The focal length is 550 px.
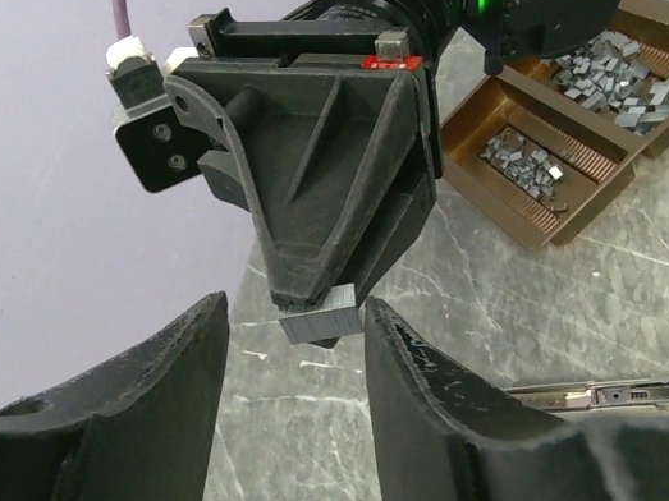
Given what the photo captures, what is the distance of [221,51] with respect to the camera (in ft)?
0.709

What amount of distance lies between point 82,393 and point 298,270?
0.240ft

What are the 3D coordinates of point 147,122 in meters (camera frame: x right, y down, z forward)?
(-0.086, -0.059, 0.251)

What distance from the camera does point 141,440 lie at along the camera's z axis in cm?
7.5

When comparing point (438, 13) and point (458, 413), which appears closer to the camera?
point (458, 413)

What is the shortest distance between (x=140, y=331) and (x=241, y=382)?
14.4 centimetres

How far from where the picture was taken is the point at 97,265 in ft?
2.114

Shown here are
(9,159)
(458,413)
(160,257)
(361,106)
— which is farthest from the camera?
(160,257)

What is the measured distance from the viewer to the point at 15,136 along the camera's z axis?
0.577 m

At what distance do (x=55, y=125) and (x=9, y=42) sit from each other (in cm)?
9.5

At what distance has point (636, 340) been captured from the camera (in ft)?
1.461

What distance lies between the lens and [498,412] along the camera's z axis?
75mm

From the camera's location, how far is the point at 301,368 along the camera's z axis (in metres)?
0.661

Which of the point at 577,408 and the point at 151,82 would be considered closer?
the point at 151,82

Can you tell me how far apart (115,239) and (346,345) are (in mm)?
305

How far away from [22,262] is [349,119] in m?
0.525

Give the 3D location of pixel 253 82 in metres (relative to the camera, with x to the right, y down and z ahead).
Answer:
(-0.029, -0.061, 0.198)

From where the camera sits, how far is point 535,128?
0.579 meters

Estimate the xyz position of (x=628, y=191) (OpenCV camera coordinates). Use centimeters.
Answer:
(26.2, -5.3, 49.8)

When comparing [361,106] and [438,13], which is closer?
[361,106]

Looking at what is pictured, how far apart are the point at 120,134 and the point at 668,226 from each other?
43.4 centimetres

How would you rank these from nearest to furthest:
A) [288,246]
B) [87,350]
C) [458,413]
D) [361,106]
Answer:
[458,413] < [288,246] < [361,106] < [87,350]

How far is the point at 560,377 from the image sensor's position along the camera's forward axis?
1.545 feet
